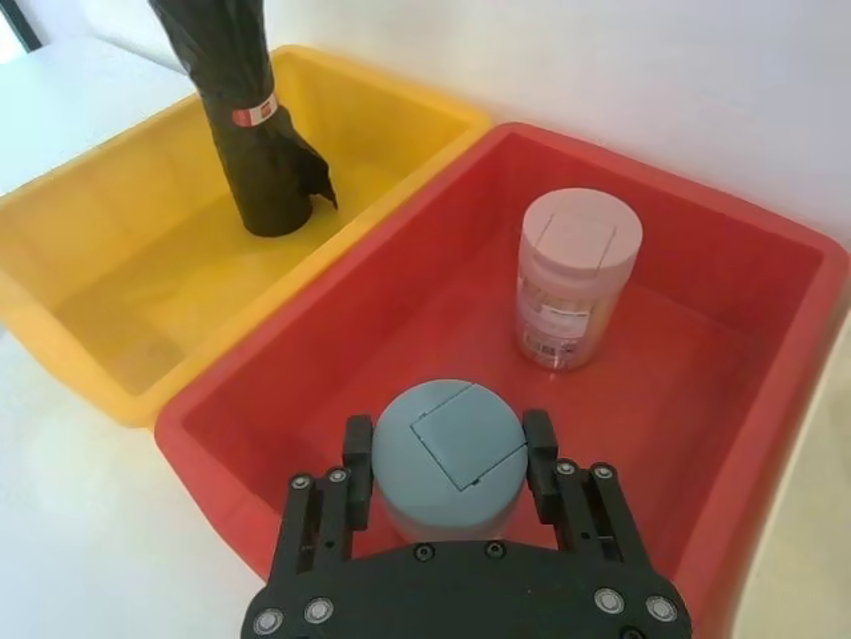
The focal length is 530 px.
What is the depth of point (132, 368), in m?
0.29
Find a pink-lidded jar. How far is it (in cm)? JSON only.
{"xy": [575, 272], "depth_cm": 21.0}
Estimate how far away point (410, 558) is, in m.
0.11
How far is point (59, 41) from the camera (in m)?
0.54
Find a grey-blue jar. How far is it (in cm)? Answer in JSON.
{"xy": [444, 467], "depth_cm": 15.7}
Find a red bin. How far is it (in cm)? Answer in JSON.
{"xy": [399, 266], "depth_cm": 25.9}
